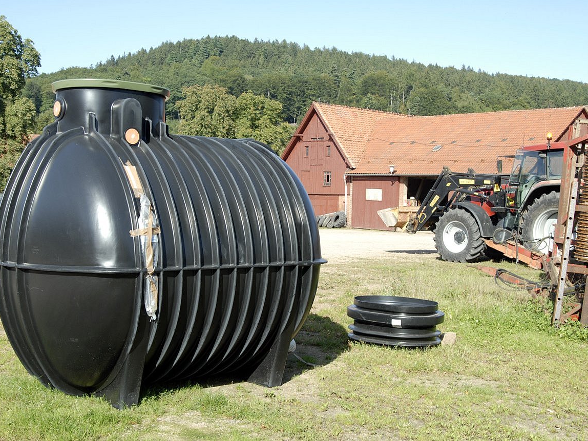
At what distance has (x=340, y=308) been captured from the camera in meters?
10.0

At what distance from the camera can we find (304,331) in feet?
28.2

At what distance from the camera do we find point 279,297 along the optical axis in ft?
19.3

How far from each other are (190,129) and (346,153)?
59.6 ft

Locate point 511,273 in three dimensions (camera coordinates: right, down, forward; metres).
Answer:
(3.54, 0.87, 11.20)

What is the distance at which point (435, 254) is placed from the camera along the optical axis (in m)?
19.3

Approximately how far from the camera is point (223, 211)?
5.60 m

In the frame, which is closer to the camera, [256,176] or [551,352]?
[256,176]

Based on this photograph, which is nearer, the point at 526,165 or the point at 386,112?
the point at 526,165

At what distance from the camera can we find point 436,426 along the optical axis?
5.26 meters

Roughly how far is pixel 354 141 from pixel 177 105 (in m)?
18.5

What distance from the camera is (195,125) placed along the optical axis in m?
49.8

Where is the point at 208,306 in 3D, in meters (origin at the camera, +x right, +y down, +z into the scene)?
(-0.68, 0.68, 5.42)

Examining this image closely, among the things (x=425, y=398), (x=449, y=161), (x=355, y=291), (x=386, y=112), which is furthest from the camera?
(x=386, y=112)

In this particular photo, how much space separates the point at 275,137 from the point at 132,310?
161ft

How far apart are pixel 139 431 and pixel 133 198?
5.55 feet

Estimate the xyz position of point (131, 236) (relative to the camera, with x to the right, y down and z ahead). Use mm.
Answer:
(-1196, 117, 5008)

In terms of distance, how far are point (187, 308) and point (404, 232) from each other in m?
26.5

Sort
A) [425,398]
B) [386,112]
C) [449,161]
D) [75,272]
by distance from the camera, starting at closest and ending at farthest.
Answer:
[75,272]
[425,398]
[449,161]
[386,112]

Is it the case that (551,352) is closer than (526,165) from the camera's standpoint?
Yes

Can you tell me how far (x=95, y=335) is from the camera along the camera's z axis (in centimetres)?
504

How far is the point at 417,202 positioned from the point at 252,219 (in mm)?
27355

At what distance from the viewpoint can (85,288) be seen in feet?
16.3
